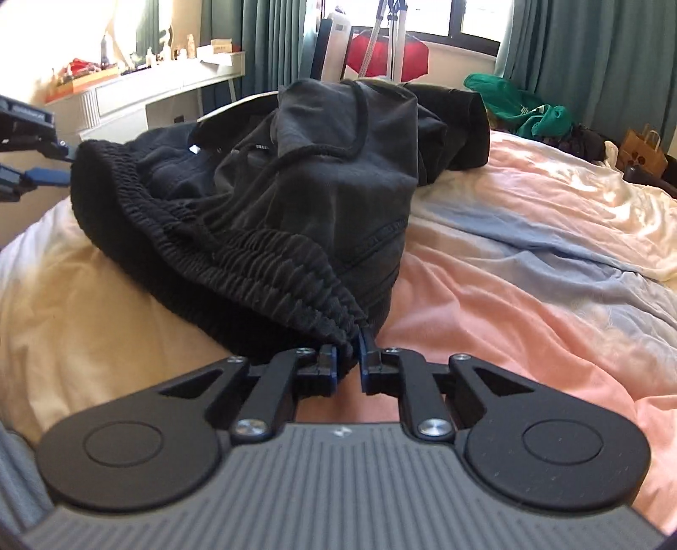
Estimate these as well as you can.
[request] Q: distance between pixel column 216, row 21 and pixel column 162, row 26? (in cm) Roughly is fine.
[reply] 45 centimetres
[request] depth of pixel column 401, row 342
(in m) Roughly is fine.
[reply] 0.22 metres
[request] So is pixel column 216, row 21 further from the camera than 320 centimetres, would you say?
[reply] no
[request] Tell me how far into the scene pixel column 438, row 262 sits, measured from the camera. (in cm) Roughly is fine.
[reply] 28 centimetres
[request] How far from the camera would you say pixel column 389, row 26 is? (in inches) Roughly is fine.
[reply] 41 inches
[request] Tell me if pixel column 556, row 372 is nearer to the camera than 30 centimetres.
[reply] yes
